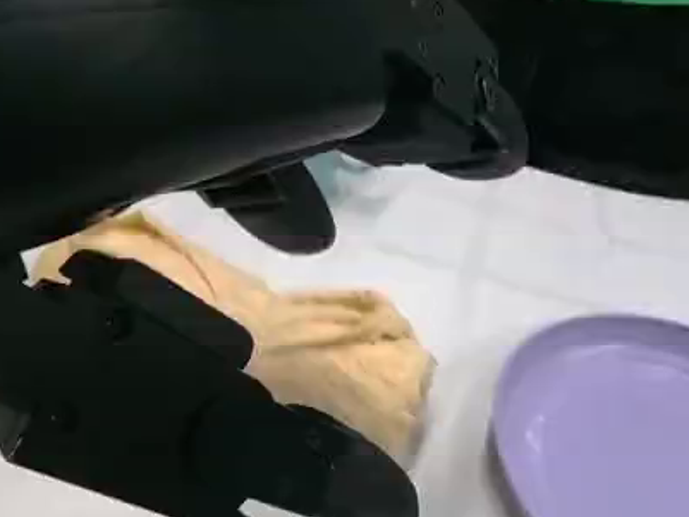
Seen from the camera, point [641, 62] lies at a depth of 0.759 m.
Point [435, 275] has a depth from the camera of 0.419 m.
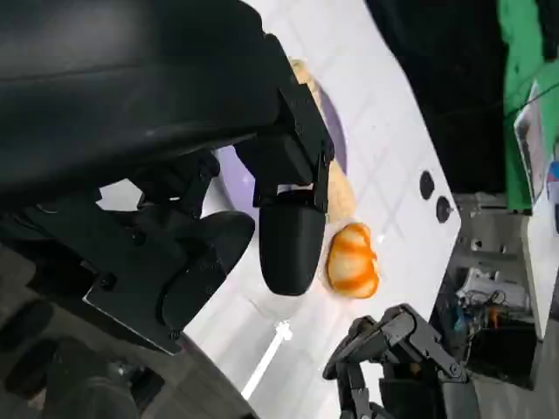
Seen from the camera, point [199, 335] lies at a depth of 0.329 m.
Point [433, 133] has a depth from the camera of 0.957 m.
